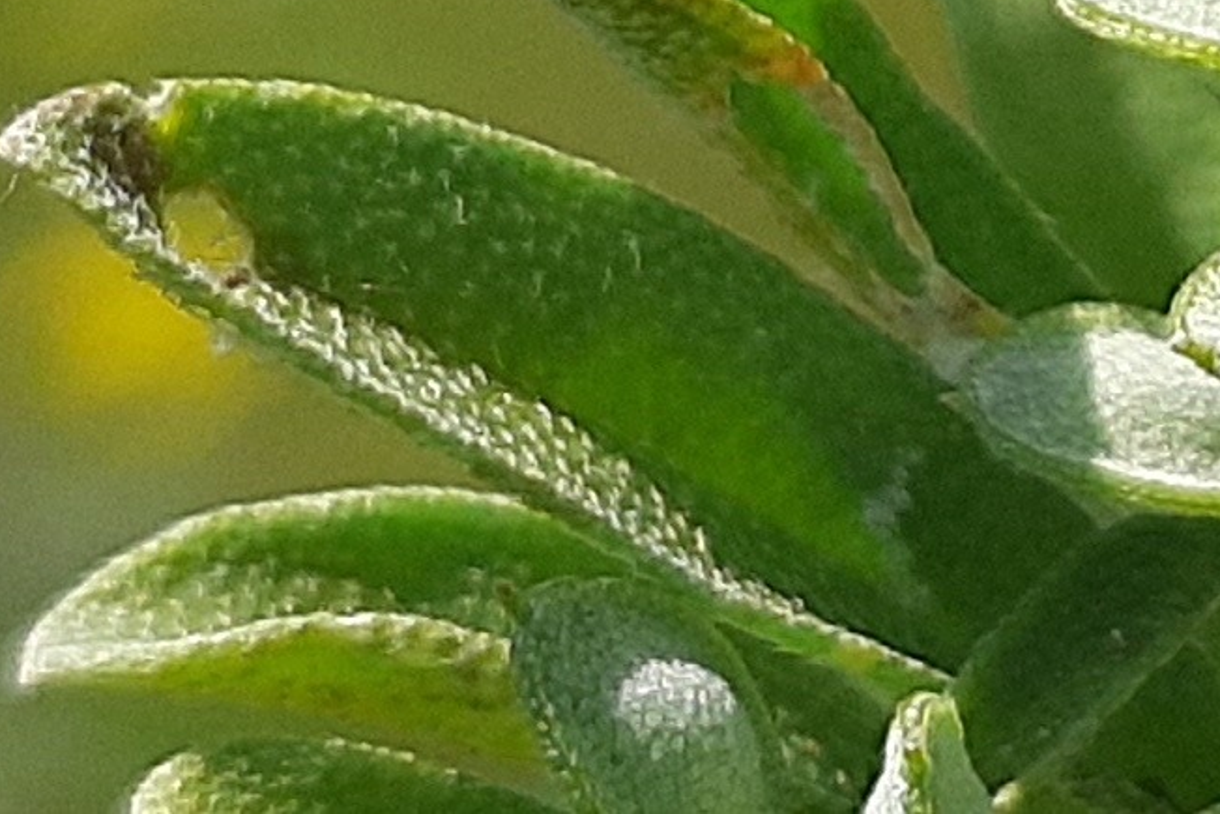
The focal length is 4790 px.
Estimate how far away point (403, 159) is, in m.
0.056
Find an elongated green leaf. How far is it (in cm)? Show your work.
Position in the image: (567, 343)
Edge pixels: (45, 107), (1039, 562)
Apparent span = √((1039 - 45)² + (562 - 107)²) = 1093 px
Real span ≈ 1.3 cm
Depth = focal length × real span / apparent span = 4790 × 1.3 / 1093 = 5.7 cm
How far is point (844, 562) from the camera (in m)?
0.059
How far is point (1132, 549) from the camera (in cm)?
5.8
